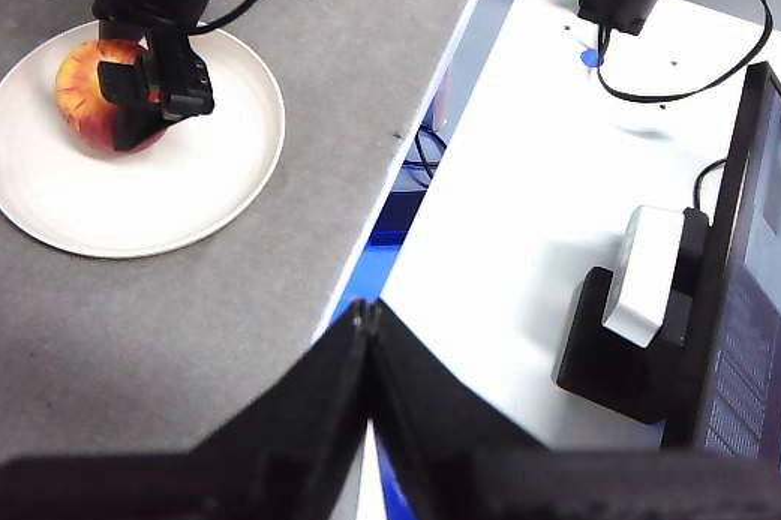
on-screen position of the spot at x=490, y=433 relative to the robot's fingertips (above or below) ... below
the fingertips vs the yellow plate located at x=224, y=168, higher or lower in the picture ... lower
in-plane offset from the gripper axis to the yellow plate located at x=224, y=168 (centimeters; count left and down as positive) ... 10.1, 8.5
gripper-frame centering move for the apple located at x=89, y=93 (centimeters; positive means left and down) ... 18.0, 2.8
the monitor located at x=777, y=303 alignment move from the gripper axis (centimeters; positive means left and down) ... -21.7, 11.5
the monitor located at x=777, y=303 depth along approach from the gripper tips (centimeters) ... 20.3
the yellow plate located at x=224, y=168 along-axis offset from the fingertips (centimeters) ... 33.5
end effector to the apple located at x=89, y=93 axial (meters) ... 0.319
